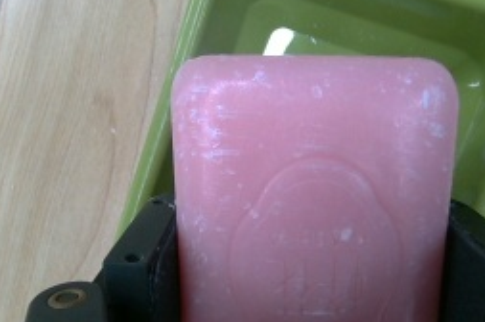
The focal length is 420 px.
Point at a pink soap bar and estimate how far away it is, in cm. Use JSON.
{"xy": [315, 135], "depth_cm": 6.5}
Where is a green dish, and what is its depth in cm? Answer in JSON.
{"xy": [470, 27], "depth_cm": 10.2}
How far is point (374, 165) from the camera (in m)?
0.07
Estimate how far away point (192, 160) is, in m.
0.07
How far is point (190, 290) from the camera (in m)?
0.07
